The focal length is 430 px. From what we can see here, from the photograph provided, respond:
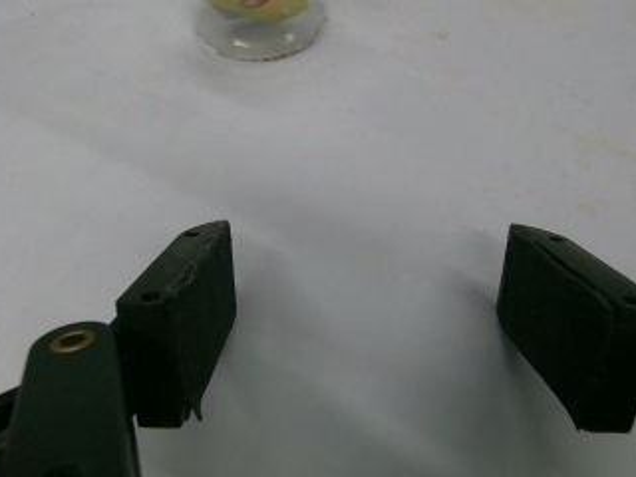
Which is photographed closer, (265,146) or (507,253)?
(507,253)

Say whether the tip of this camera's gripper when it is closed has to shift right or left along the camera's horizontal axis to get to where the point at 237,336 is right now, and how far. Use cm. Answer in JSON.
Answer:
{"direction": "left", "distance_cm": 3.2}

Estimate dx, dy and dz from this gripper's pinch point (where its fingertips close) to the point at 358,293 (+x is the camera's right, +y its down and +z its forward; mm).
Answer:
(-2, 7, -2)

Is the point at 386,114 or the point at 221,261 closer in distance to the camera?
the point at 221,261

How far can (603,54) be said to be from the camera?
151 millimetres

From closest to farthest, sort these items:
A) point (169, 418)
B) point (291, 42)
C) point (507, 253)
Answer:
point (169, 418) → point (507, 253) → point (291, 42)

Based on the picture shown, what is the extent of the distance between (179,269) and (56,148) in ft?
0.29

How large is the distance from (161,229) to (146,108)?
47 millimetres

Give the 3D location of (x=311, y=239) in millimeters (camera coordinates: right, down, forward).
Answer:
(-2, 0, 117)

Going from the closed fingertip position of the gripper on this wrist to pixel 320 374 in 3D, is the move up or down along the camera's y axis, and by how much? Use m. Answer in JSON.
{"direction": "down", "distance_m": 0.025}

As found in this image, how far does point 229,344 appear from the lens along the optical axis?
0.10 meters

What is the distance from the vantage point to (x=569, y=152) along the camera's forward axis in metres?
0.13

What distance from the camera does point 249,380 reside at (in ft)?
0.33

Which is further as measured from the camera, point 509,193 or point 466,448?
point 509,193

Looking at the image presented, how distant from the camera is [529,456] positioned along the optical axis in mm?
91

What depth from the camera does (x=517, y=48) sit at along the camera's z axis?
153mm

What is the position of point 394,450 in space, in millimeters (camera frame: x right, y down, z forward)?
(17, 46, 92)

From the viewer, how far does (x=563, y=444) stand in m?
0.09

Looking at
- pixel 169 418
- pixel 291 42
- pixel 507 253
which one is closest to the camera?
pixel 169 418

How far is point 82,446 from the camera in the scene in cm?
4.5

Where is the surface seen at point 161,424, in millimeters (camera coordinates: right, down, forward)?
(-24, 29, 67)

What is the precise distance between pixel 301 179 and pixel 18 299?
0.08m

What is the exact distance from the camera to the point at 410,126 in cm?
13.6

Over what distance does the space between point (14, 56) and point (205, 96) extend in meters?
0.07

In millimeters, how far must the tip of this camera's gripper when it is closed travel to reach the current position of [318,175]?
32

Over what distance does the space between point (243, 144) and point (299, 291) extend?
52 millimetres

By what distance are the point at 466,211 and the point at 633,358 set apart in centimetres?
6.5
